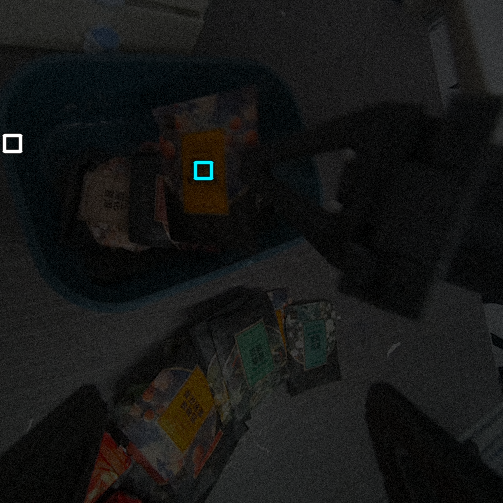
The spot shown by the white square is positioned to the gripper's left.
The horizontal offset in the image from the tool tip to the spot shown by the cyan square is 0.6 inches to the left.
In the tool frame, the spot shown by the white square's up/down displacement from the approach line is 2.4 inches up.
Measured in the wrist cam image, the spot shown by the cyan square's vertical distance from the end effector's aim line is 1.8 inches up.
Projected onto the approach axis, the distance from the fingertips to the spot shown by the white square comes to 4.4 inches.
